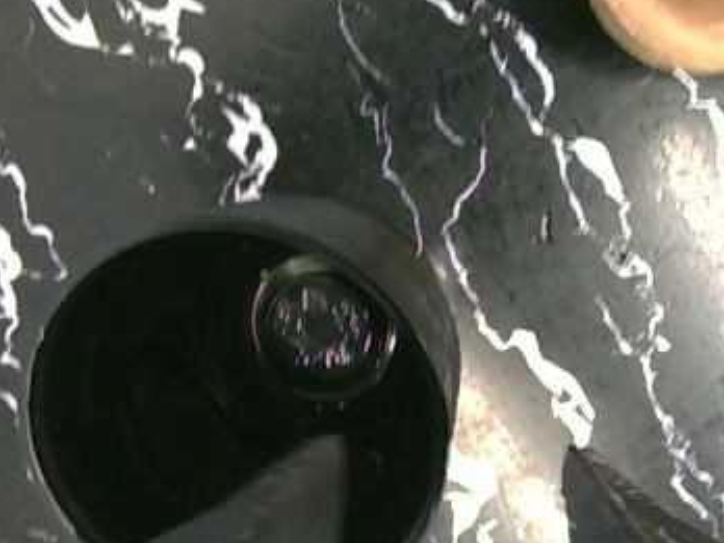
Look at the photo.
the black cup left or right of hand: left
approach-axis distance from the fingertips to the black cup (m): 0.095
